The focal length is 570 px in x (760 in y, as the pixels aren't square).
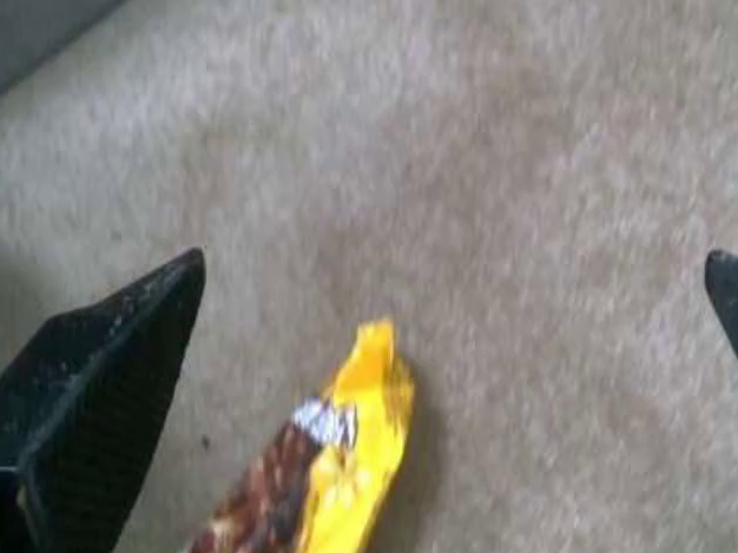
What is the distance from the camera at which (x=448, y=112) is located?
0.336m

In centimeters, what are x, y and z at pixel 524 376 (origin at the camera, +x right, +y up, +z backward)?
(7.2, -3.5, -26.3)

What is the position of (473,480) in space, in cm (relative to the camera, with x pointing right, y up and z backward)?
(4.6, -6.7, -25.0)

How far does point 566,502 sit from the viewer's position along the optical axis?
0.779 ft

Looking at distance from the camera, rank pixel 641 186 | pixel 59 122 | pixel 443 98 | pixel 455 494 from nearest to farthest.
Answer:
1. pixel 455 494
2. pixel 641 186
3. pixel 443 98
4. pixel 59 122

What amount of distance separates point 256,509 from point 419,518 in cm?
7.0

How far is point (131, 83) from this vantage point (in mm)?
398

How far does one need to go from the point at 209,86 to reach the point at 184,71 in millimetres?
25

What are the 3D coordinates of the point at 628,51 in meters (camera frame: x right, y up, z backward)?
(0.154, 0.100, -0.326)

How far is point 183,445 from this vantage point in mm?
286

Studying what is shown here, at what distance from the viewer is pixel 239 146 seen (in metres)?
0.359

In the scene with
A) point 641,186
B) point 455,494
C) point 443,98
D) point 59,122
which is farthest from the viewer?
point 59,122

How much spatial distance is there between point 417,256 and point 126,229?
176mm

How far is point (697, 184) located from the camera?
282 millimetres

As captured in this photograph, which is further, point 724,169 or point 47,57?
point 47,57

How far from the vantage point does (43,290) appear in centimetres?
34.2

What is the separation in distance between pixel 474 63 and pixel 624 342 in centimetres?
16.0

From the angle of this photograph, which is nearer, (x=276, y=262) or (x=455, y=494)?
(x=455, y=494)

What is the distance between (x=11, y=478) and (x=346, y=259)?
0.788ft

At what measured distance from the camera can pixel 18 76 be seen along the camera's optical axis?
41.3 cm

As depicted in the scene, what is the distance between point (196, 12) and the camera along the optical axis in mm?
417

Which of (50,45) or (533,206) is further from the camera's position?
(50,45)

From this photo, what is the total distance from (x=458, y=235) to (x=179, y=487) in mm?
165
